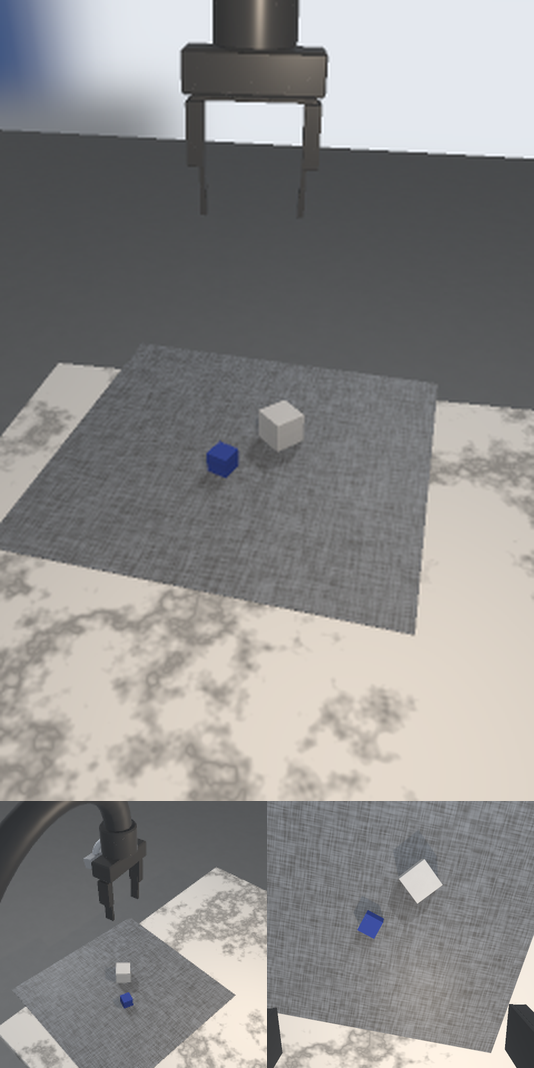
<question>With respect to the gripper, is the block near (x=370, y=924) located on the left or on the right?</question>
<answer>Left.</answer>
<question>Give me the range from the camera to the block near (x=370, y=924). I need it in cm.</question>
<answer>37.9 cm.</answer>
